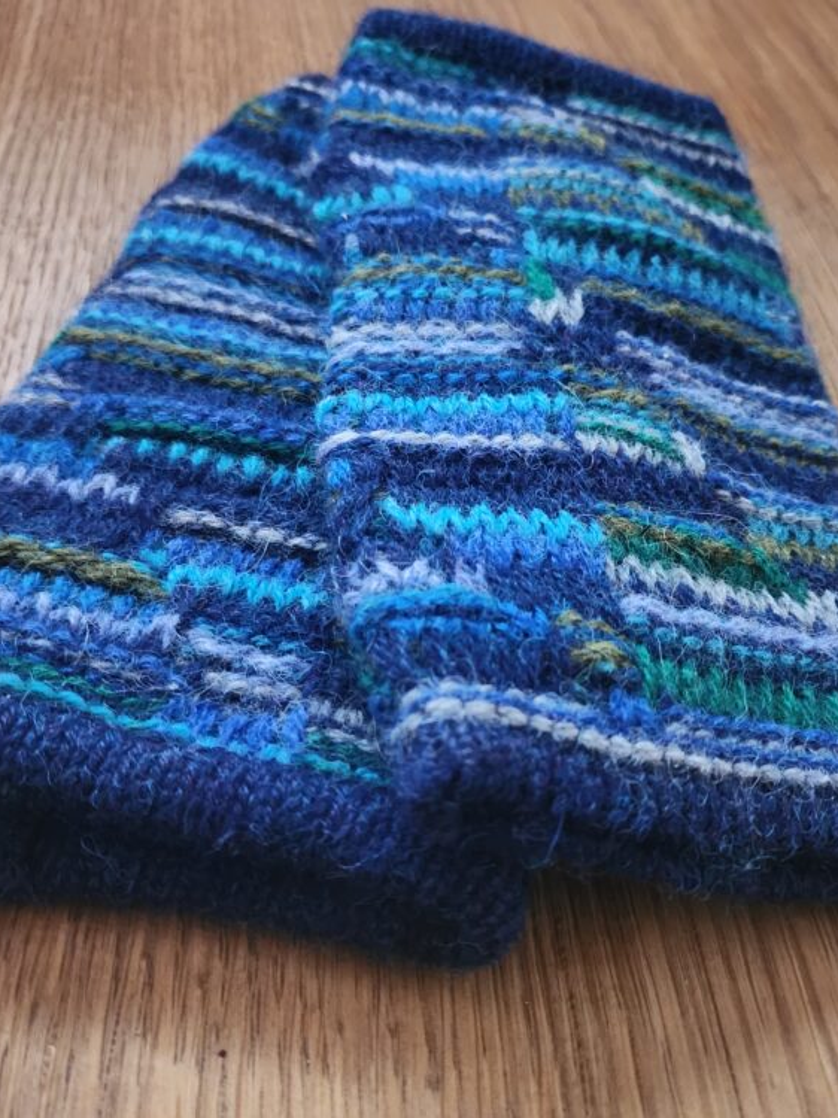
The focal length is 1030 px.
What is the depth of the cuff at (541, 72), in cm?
24.1
